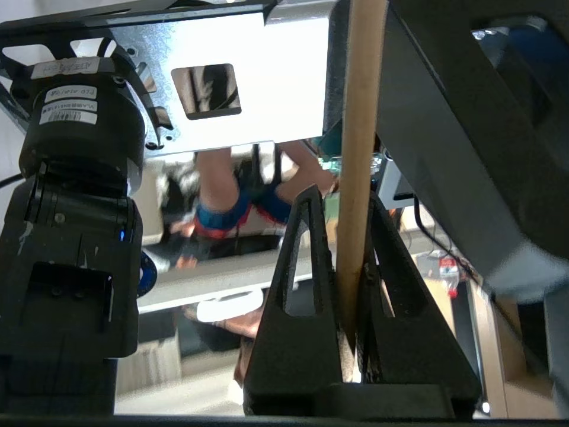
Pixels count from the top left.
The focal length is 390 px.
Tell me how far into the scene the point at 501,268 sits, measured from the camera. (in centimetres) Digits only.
21.6
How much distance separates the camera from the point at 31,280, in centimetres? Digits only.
25.4
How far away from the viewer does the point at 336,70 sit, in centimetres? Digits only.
33.0
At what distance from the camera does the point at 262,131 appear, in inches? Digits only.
14.9
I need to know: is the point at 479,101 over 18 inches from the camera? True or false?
False.
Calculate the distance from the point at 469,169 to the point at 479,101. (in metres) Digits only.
0.042
